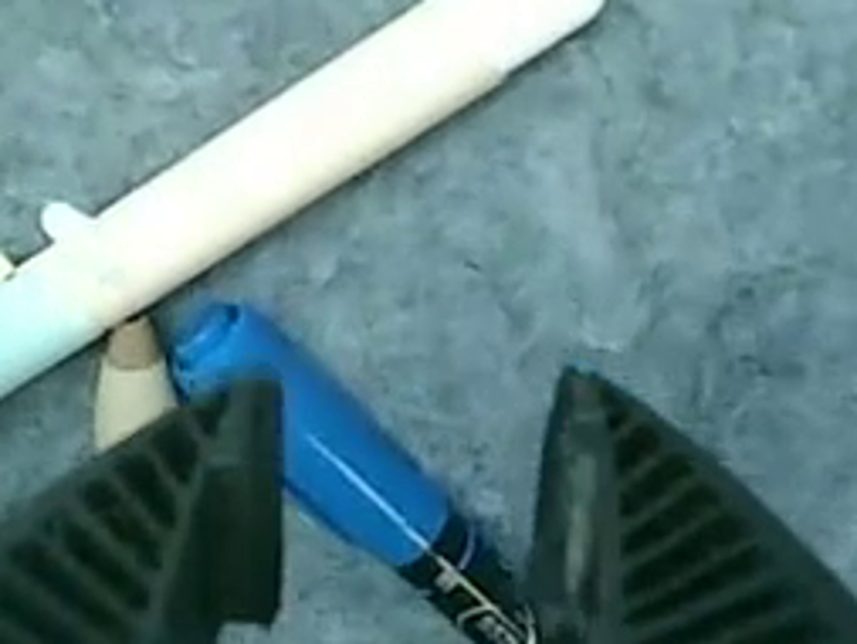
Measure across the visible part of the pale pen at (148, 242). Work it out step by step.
Real size ≈ 1.2 cm
Edges: (120, 197), (176, 286)
Size in the image = √((176 - 120)² + (286 - 197)²) = 105 px
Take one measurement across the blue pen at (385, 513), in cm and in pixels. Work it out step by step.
Real size ≈ 1.3 cm
Edges: (357, 545), (426, 470)
Size in the image = √((426 - 357)² + (545 - 470)²) = 102 px
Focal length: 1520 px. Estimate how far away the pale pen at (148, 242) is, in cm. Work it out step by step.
Distance from the camera = focal length × real size / size in the image = 1520 × 1.2 / 105 = 17.4 cm
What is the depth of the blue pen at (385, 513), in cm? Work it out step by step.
Distance from the camera = focal length × real size / size in the image = 1520 × 1.3 / 102 = 19.4 cm
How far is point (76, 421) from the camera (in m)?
0.195
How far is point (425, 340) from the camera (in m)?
0.189
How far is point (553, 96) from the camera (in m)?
0.176
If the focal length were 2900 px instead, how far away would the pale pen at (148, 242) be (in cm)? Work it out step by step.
Distance from the camera = focal length × real size / size in the image = 2900 × 1.2 / 105 = 33.1 cm
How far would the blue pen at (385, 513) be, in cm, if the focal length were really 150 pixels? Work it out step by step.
Distance from the camera = focal length × real size / size in the image = 150 × 1.3 / 102 = 1.9 cm
